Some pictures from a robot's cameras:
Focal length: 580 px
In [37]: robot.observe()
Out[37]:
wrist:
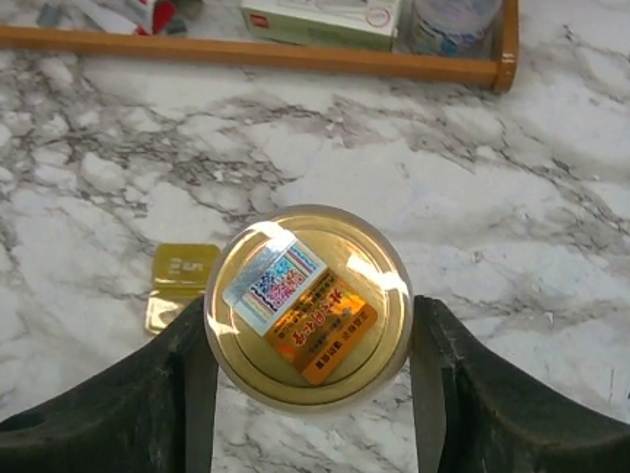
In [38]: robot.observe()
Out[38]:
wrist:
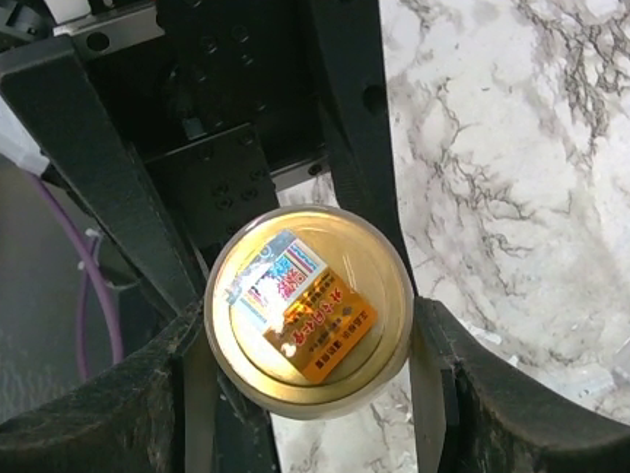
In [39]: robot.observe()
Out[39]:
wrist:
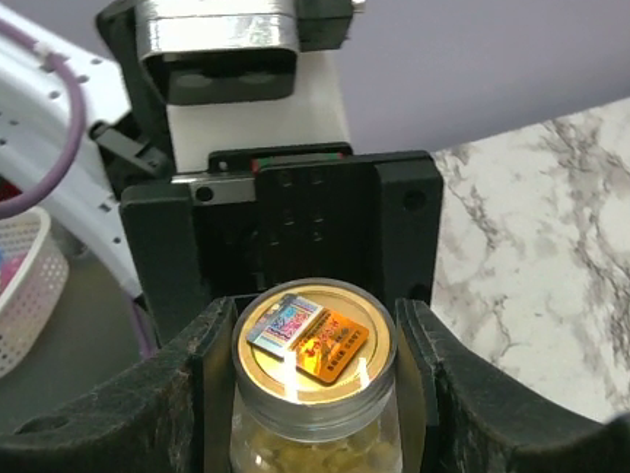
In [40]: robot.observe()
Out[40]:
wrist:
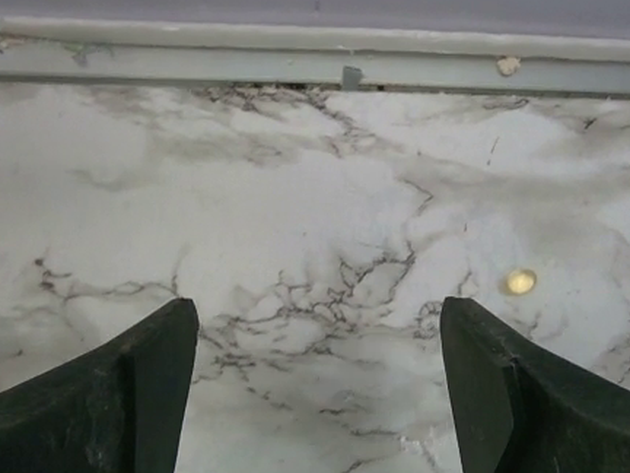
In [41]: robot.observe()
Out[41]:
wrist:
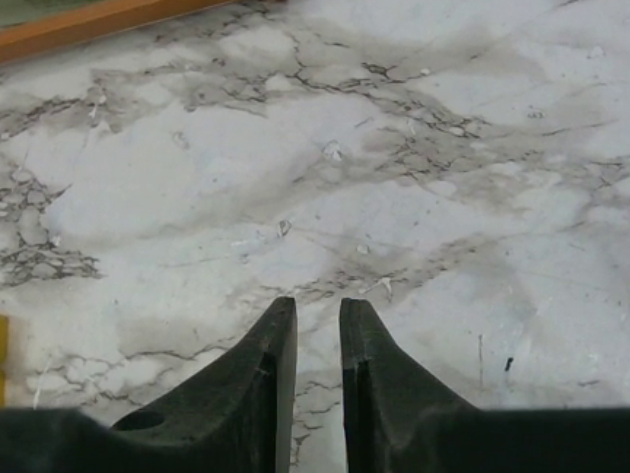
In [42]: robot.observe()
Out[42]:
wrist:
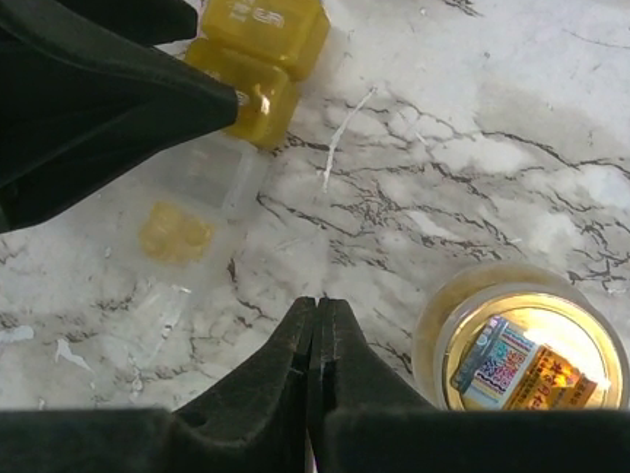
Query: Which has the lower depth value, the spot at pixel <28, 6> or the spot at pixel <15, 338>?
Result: spot at pixel <28, 6>
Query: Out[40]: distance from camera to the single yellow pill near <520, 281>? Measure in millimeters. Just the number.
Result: 229
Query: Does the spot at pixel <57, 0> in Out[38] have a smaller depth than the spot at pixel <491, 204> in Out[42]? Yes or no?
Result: yes
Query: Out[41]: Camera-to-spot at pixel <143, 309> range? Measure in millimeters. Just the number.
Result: 295
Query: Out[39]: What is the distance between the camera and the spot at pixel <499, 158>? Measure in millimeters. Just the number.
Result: 659
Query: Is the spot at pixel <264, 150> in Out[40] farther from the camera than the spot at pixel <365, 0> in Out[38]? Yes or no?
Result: yes
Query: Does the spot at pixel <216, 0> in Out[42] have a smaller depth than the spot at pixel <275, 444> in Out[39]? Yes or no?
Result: no
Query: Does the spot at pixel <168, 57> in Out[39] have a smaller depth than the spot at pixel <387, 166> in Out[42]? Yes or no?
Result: yes
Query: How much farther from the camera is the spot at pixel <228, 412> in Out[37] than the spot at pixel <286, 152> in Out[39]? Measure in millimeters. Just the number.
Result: 148
